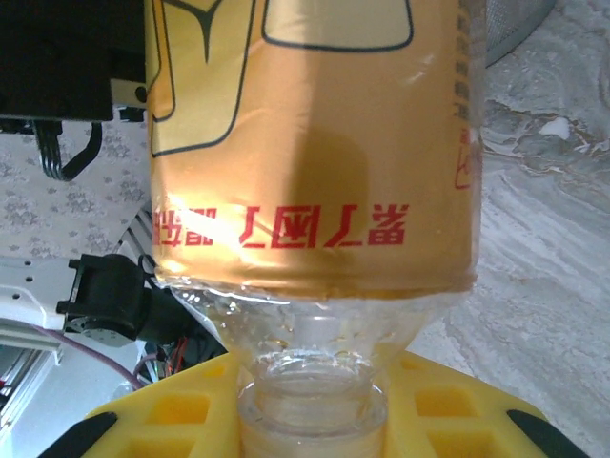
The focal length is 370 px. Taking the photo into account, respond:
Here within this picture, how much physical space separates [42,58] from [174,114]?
7.4 centimetres

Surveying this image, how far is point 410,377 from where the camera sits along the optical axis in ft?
0.246

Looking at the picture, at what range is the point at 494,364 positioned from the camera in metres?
0.256

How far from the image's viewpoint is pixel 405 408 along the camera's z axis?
0.064 meters

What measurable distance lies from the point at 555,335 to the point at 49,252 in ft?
2.426

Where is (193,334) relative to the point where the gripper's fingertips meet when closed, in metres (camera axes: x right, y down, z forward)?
(-0.140, 0.094, 0.364)

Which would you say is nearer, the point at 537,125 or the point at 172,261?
the point at 172,261

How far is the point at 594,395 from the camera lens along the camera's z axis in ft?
0.718

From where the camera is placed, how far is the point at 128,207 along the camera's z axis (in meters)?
0.702

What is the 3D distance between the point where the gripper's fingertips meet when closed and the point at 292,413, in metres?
0.030

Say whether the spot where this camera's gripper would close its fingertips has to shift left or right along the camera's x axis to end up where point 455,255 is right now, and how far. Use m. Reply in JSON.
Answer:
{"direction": "right", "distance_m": 0.023}

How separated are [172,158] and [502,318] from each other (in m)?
0.270

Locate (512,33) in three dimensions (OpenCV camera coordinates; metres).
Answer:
(0.185, -0.175, 0.330)

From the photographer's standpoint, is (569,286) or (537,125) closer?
(569,286)

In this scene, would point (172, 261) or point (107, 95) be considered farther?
point (107, 95)

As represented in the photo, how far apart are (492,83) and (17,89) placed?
14.33 inches

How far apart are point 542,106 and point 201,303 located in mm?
342

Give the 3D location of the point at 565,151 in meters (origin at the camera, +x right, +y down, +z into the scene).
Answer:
(0.198, -0.060, 0.281)

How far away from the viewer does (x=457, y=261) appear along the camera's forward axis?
0.061m

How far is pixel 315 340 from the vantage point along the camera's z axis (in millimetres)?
62

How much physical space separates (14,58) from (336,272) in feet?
0.350

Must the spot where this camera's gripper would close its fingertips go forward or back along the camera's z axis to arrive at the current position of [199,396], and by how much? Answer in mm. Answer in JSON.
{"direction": "back", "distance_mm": 23}

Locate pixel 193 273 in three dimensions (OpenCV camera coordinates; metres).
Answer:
(-0.019, 0.007, 0.063)

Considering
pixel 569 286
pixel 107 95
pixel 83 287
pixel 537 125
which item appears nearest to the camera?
pixel 107 95

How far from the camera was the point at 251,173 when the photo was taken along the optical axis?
0.055 metres

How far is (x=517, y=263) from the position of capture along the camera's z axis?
0.272 metres

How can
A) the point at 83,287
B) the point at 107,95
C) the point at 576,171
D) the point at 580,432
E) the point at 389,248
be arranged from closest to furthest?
the point at 389,248 → the point at 107,95 → the point at 580,432 → the point at 576,171 → the point at 83,287
